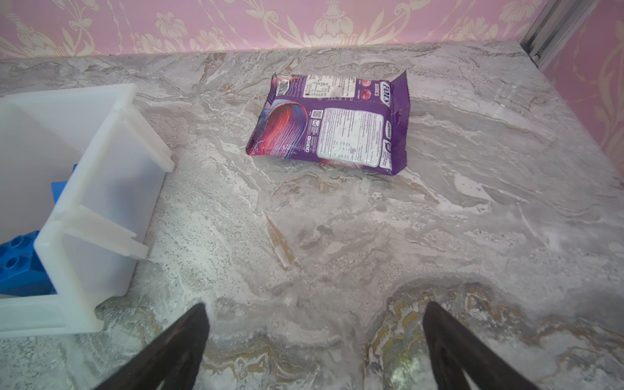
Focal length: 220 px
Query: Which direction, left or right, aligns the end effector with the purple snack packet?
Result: right
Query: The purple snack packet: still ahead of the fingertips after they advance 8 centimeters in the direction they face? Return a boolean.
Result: True
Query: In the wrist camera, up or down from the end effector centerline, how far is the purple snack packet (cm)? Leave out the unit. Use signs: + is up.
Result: +4.2
